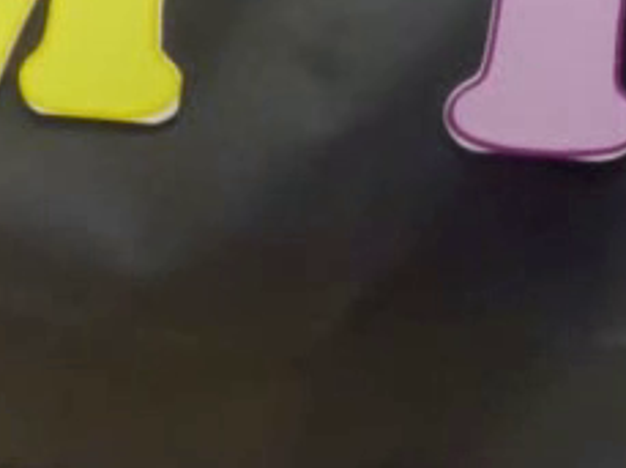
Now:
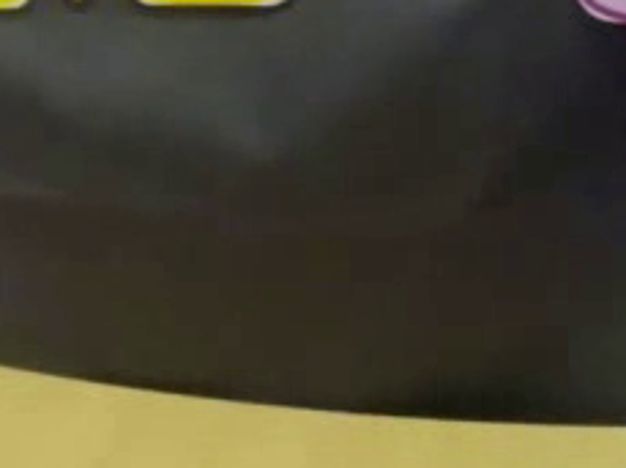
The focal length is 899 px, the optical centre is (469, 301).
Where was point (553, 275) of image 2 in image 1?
[425, 391]
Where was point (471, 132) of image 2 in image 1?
[346, 251]
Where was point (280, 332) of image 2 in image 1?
[159, 439]
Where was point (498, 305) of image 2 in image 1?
[371, 419]
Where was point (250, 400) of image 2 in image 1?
out of view
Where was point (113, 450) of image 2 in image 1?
out of view
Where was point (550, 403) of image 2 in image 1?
out of view
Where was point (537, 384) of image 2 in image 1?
out of view
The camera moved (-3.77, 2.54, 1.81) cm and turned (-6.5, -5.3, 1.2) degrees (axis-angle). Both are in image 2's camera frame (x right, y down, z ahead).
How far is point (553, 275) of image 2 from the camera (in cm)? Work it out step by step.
Match in image 1: (425, 391)
Lens distortion: too large to triangulate
Estimated depth ~ 77.0 cm
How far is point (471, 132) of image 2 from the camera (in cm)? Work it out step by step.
Match in image 1: (346, 251)
Lens distortion: too large to triangulate
Estimated depth ~ 71.6 cm
